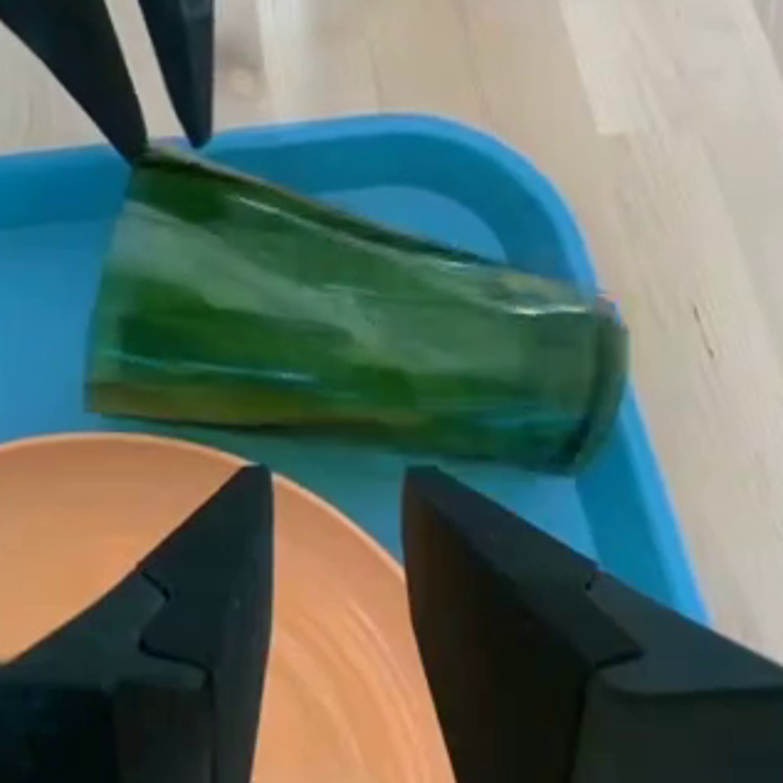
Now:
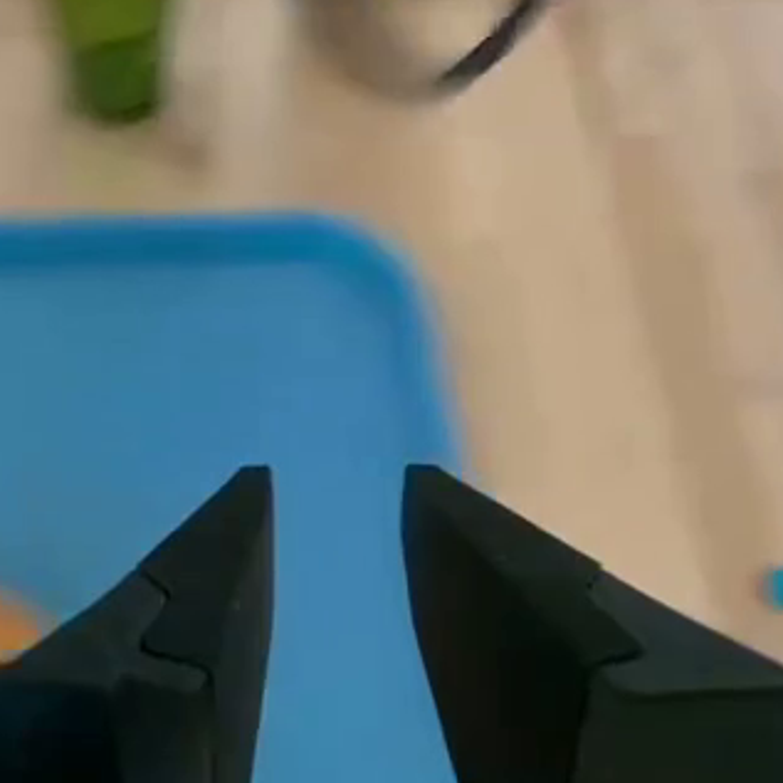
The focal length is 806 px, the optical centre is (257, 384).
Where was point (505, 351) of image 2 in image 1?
[665, 280]
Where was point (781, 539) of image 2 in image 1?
out of view
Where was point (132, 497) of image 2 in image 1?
hidden
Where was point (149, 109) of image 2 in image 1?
out of view
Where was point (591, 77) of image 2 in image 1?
out of view
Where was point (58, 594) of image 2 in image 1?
hidden
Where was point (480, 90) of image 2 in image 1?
out of view
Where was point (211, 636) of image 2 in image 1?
on the gripper
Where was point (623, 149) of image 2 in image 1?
out of view
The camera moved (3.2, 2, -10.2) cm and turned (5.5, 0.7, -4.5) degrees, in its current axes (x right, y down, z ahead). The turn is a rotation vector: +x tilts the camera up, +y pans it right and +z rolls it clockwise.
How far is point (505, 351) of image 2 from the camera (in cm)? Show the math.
Match in image 1: (665, 280)
Lens distortion: small
Corrected for the turn = (665, 280) rotated by (-5.5, -0.7, 4.5) degrees = (654, 390)
Parallax in x = 654 - 505 = 149 px
Pixels from centre = 654 - 257 = 397 px
Depth = (focal length * move right - pixels from centre * move ahead) / parallax = (806 * 3.2 - 397 * (-10.2)) / 149 = (2579.2 - (-4049.4)) / 149 = 6628.6 / 149 = 44.5 cm
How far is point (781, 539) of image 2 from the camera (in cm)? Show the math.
Match in image 1: out of view, so can't triangulate
Depth by eye ≈ 40.2 cm
